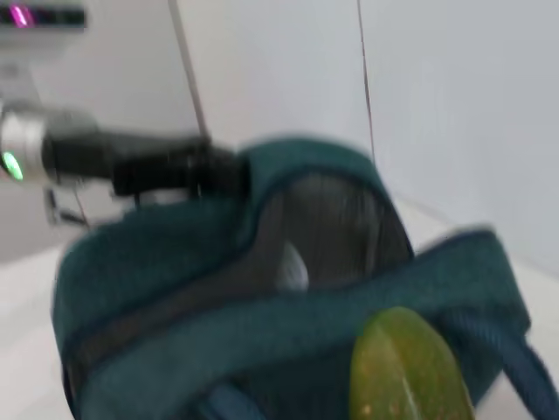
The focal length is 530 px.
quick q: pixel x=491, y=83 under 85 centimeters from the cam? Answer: Yes
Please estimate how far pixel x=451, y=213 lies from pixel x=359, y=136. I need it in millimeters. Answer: ~183 millimeters
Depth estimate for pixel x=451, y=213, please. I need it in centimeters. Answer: That's 60.6 centimeters.
